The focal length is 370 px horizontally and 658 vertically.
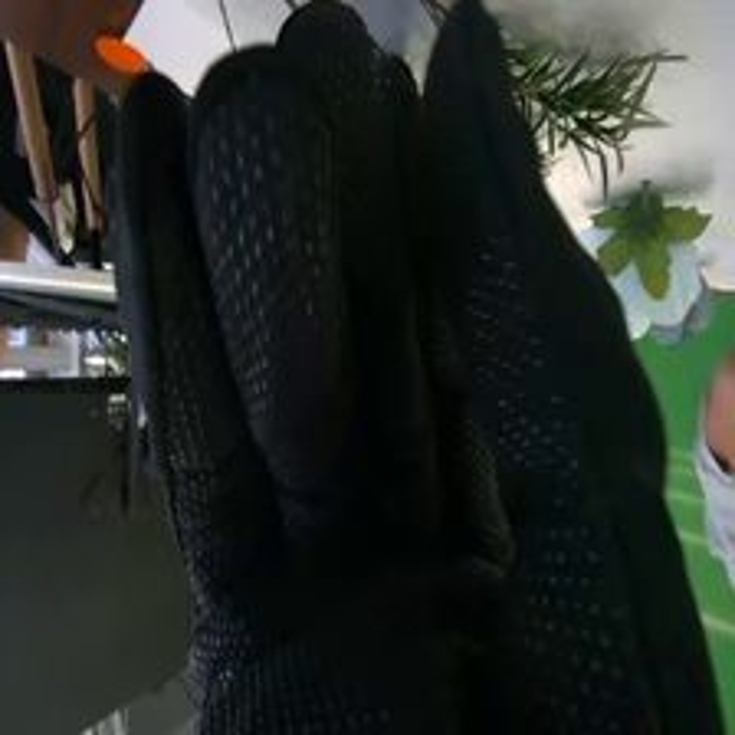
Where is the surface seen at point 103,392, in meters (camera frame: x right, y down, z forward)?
(-0.494, 0.028, 0.678)

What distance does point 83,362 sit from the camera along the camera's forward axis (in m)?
0.719

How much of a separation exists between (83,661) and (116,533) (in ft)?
0.415

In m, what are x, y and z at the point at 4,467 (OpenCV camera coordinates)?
(-0.567, 0.090, 0.570)

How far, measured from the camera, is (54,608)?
61.6cm

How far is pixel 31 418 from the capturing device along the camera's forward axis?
1.953 ft

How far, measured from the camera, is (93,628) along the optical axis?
66.0 cm

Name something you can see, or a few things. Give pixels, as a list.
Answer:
- sprig [585, 103]

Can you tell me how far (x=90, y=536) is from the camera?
2.158 ft

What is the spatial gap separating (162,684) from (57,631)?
0.208m

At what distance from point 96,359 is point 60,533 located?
196mm

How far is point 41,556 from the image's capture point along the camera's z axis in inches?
23.76

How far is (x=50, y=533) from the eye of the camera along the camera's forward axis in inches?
24.15

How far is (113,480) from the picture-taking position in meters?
0.689

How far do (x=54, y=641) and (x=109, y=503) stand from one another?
0.462 feet
